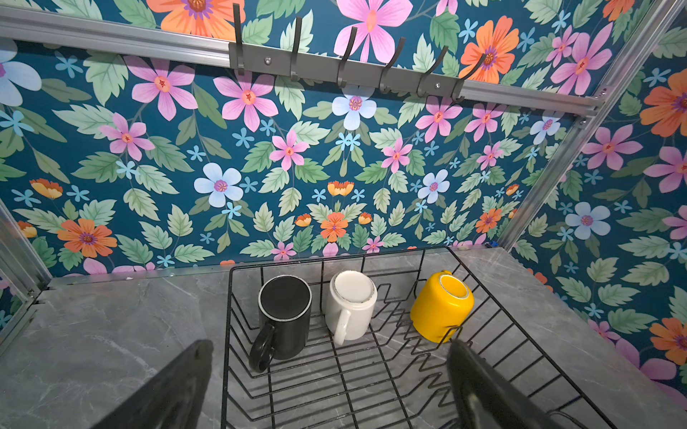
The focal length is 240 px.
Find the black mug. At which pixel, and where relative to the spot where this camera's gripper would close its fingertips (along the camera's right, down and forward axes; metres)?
(285, 315), offset (-0.061, 0.078, 0.244)

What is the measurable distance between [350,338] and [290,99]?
40.5 cm

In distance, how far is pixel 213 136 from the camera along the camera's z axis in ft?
1.390

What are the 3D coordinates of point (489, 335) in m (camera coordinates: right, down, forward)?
(0.335, 0.232, 0.501)

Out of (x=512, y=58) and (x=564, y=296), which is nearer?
(x=512, y=58)

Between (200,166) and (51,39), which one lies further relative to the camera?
(200,166)

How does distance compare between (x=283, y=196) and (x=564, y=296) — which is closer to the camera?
(x=283, y=196)

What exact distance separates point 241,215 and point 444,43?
496 millimetres

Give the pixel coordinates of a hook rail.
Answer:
(345, 67)

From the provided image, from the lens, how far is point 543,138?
1.990ft

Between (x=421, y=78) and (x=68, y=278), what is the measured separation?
772 mm

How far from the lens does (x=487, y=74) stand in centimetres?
47.9

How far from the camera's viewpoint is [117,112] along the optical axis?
0.370 metres

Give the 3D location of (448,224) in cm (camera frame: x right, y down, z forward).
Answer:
(34.7, 2.0, 69.7)

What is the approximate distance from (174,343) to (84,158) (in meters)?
0.322

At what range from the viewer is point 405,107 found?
48.2 cm

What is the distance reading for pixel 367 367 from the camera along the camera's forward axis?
416 mm

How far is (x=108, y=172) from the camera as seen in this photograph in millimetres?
411

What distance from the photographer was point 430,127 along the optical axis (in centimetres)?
51.9
